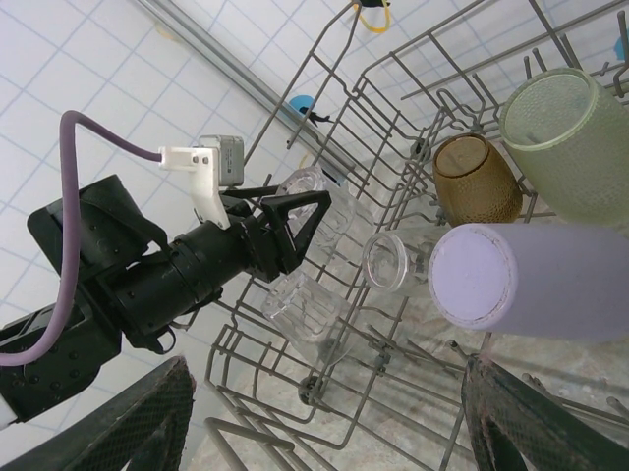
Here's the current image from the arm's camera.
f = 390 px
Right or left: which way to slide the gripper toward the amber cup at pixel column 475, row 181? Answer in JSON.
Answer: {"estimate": "right"}
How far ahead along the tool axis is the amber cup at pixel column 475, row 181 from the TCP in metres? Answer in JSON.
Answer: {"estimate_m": 0.239}
